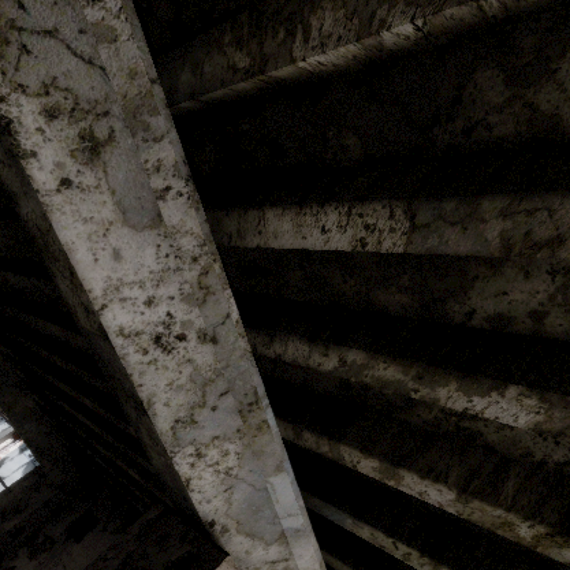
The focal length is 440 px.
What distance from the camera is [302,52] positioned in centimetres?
117

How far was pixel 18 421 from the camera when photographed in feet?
21.7

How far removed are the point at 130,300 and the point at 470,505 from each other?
1380 millimetres

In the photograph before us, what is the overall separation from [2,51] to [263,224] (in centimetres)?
85

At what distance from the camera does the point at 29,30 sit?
1188 millimetres

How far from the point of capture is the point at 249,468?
6.03ft

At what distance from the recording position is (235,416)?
5.72 feet

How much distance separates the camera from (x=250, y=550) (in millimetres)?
1961

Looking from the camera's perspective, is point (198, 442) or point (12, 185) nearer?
point (12, 185)

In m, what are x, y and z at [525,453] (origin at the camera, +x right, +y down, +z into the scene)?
(0.81, 0.57, 1.45)

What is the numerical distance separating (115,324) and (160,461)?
697mm

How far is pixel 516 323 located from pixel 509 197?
457 millimetres

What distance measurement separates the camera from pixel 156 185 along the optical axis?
55.2 inches

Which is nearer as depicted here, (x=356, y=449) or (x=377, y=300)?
(x=377, y=300)

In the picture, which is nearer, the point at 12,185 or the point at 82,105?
the point at 82,105

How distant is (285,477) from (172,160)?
4.55ft

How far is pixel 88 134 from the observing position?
130 cm

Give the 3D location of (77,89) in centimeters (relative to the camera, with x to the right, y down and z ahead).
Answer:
(-58, -54, 126)

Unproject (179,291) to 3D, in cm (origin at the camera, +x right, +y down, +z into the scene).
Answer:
(-37, 3, 152)

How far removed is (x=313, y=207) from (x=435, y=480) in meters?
1.08

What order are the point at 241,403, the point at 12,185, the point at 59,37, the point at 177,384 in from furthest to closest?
the point at 241,403 > the point at 177,384 > the point at 12,185 > the point at 59,37

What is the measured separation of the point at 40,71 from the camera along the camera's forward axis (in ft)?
3.99

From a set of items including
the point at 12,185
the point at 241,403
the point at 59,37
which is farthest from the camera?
the point at 241,403
